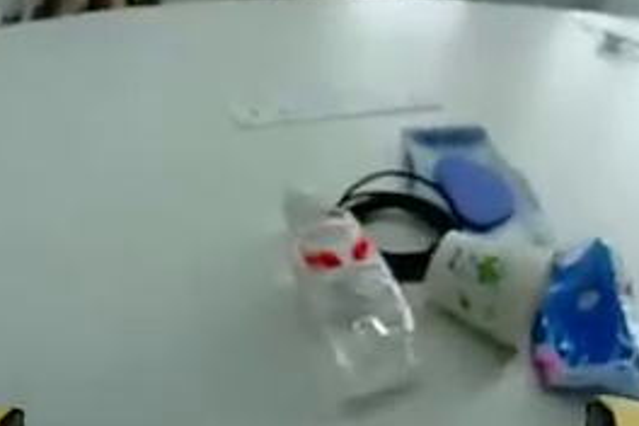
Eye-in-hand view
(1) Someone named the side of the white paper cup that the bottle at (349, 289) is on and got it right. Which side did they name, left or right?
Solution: Left
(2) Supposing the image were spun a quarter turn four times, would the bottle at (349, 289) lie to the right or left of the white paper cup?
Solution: Left
